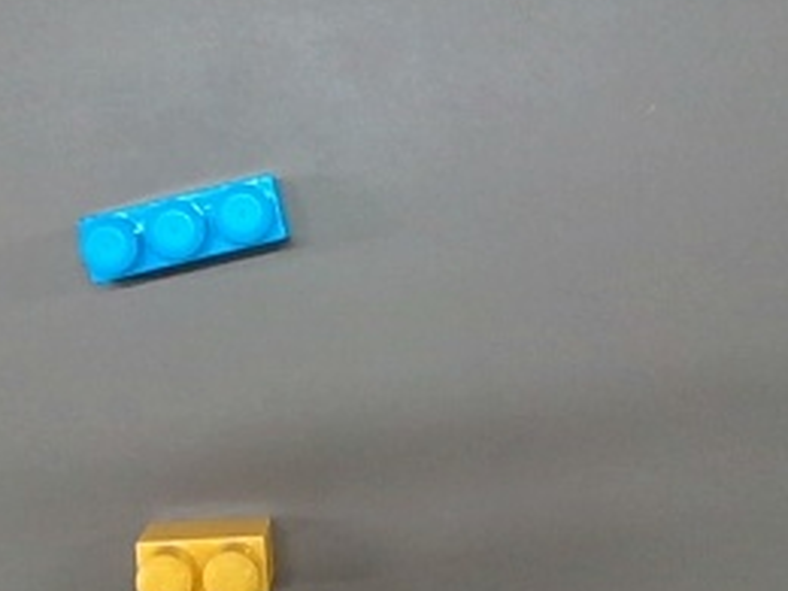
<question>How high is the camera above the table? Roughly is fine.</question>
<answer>It's 59 centimetres up.</answer>
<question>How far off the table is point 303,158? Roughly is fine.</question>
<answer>It's 0 centimetres up.</answer>
